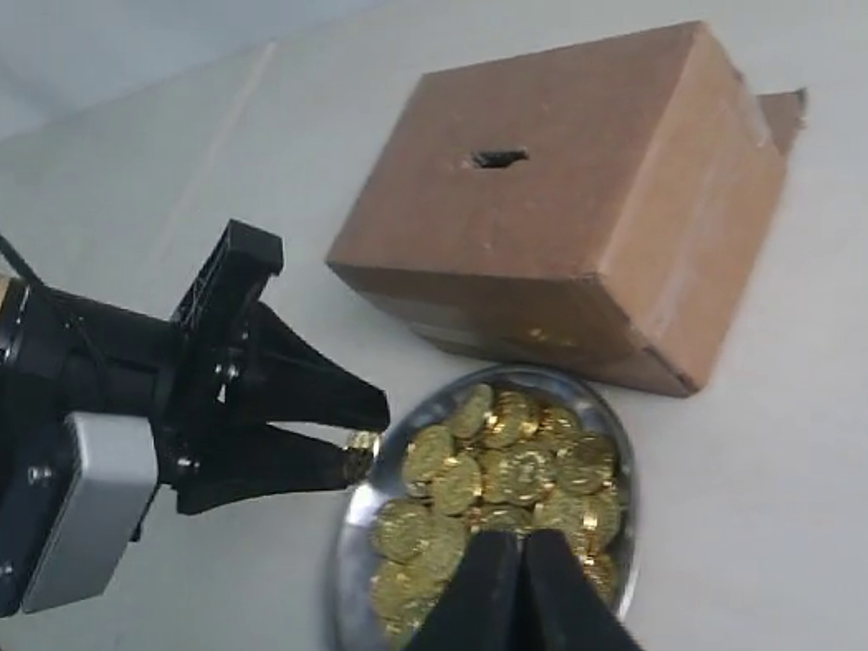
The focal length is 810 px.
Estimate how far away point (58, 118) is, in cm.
144.4
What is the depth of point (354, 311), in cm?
61.7
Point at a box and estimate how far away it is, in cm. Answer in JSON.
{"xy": [562, 210], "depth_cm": 35.2}
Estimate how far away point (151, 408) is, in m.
0.32
